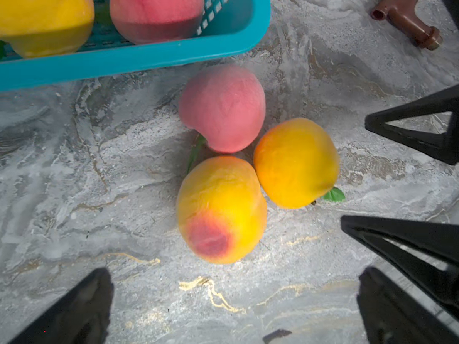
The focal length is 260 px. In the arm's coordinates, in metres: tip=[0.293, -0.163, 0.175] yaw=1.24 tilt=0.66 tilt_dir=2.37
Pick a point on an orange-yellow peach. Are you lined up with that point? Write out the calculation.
Orange-yellow peach: at (221, 204)
Where the gripper would land if lowered straight down: (193, 226)
Gap right in the picture ≈ 0.019 m
Gap up in the picture ≈ 0.015 m
Picture right, in the arm's axes = (cos(yaw), sin(yaw)) = (cos(1.24), sin(1.24)) = (0.325, 0.946)
Picture up, in the arm's axes = (-sin(yaw), cos(yaw)) = (-0.946, 0.325)
Move = gap right × picture right + gap up × picture up = 0.019 × (0.325, 0.946) + 0.015 × (-0.946, 0.325) = (-0.008, 0.023) m
Target = tip + move = (0.293, -0.163) + (-0.008, 0.023) = (0.285, -0.140) m
Length of the move = √((-0.008)² + 0.023²) = 0.024 m
Lined up (within 0.02 m)? 0.024 ≥ 0.02, so no
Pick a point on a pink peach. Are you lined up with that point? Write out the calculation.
Pink peach: at (157, 0)
Where the gripper would land if lowered straight down: (193, 226)
Gap right in the picture ≈ -0.032 m
Gap up in the picture ≈ 0.154 m
Picture right, in the arm's axes = (cos(yaw), sin(yaw)) = (cos(1.24), sin(1.24)) = (0.325, 0.946)
Picture up, in the arm's axes = (-sin(yaw), cos(yaw)) = (-0.946, 0.325)
Move = gap right × picture right + gap up × picture up = -0.032 × (0.325, 0.946) + 0.154 × (-0.946, 0.325) = (-0.156, 0.020) m
Target = tip + move = (0.293, -0.163) + (-0.156, 0.020) = (0.137, -0.143) m
Length of the move = √((-0.156)² + 0.020²) = 0.157 m
Lined up (within 0.02 m)? 0.157 ≥ 0.02, so no
